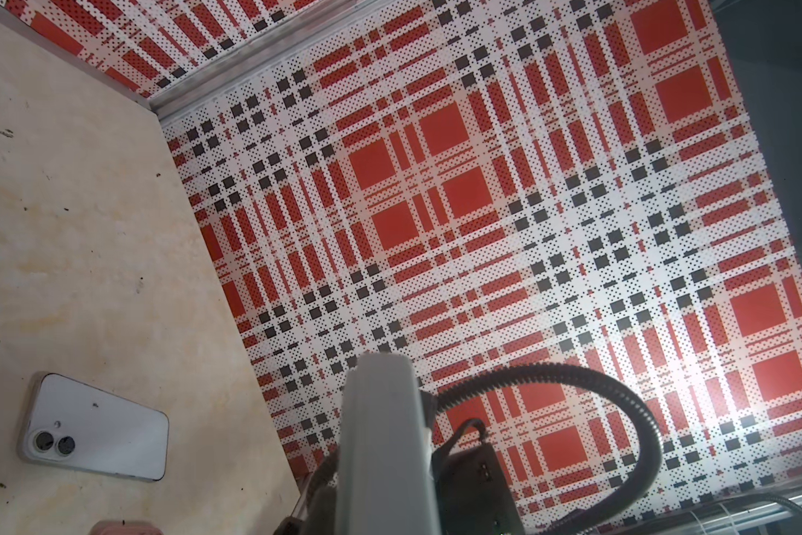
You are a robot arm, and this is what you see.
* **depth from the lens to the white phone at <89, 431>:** 340 millimeters
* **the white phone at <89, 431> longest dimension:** 139 millimeters
